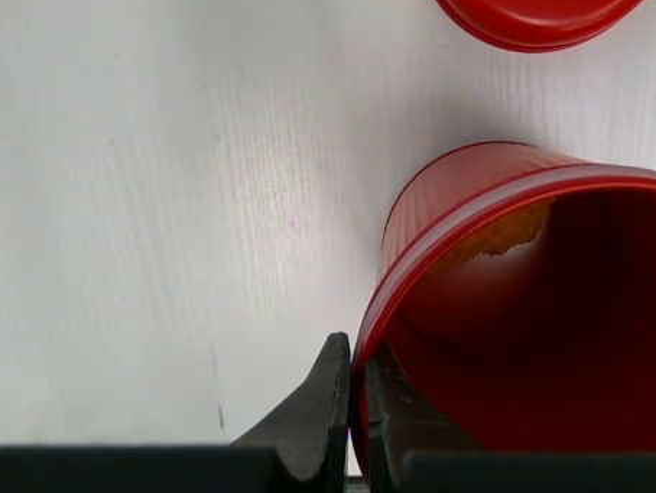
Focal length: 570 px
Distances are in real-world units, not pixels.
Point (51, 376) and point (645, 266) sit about 0.307 metres from each other.
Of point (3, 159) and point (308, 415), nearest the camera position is point (308, 415).
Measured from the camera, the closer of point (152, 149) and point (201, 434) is point (152, 149).
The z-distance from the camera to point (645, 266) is 0.196 metres.
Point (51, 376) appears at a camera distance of 0.324 metres.
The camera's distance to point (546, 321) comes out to 0.239 metres.
